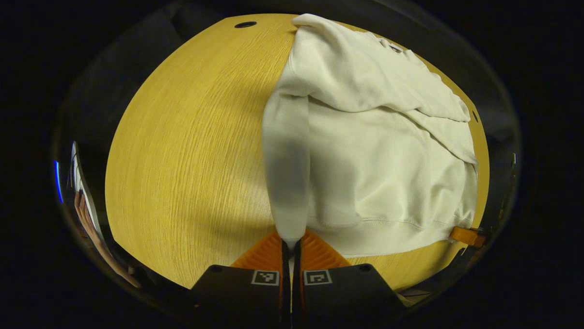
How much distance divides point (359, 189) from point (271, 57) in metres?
0.251

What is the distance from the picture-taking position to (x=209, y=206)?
158 mm

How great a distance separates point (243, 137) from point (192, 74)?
6.99 inches

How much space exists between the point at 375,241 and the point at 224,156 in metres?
0.226

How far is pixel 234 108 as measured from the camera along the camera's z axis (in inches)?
6.82

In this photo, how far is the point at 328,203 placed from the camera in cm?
15.4

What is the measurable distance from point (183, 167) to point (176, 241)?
0.122m

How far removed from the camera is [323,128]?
165 millimetres

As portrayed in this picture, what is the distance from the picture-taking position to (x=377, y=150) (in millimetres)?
169

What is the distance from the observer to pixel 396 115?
0.605 ft

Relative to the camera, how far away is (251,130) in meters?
0.172

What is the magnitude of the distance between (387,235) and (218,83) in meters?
0.339

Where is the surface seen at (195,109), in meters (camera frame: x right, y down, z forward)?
(-0.131, -0.085, 0.169)

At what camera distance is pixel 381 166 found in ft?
0.544

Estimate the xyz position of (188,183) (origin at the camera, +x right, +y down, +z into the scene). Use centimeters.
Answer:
(-12.7, 2.6, 15.9)

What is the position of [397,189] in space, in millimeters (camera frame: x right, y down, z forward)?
(144, 38, 173)

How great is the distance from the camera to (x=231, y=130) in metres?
0.170

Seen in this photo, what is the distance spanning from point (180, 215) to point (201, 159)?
0.090 metres
